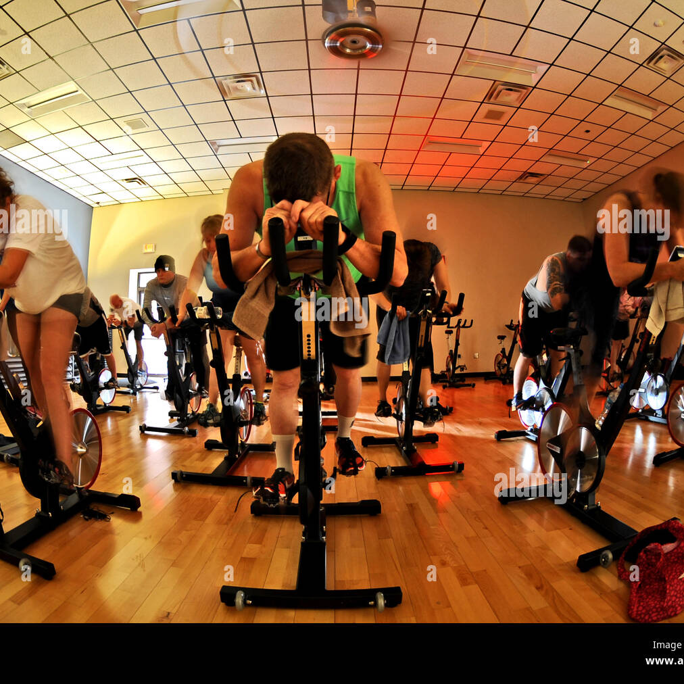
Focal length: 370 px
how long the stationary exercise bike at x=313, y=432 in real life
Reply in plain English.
Roughly 1.28 m.
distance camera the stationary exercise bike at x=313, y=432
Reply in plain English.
Somewhere near 1.26 m.
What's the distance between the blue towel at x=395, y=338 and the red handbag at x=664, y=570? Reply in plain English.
1.94 m
